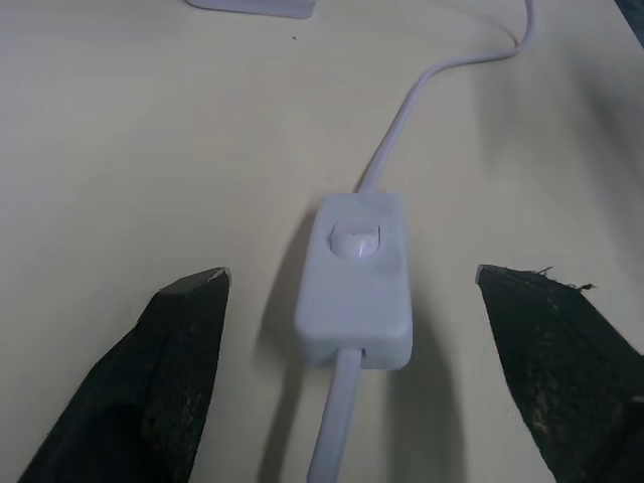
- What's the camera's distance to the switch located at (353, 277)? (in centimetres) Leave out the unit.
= 9.5
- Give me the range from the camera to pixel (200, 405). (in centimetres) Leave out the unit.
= 7.9
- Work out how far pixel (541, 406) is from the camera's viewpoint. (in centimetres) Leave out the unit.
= 7.4
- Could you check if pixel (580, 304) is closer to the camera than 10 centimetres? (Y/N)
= Y
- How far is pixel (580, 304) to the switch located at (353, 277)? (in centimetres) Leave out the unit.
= 4.6
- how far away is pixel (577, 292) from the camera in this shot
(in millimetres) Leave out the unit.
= 75
